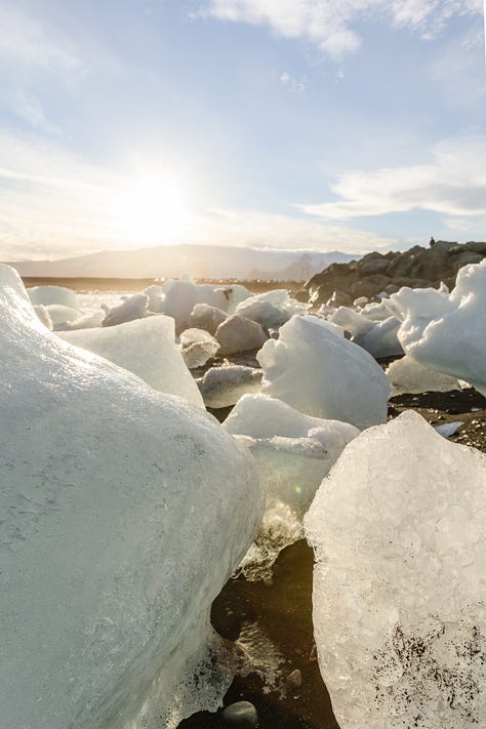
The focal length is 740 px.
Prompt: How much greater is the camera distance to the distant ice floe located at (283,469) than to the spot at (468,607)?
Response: 2.8 ft

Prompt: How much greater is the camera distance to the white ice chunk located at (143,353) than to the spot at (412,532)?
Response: 3.7 ft

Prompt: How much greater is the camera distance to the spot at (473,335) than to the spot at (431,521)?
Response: 6.3 ft

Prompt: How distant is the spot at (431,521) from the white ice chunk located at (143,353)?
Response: 5.0 ft

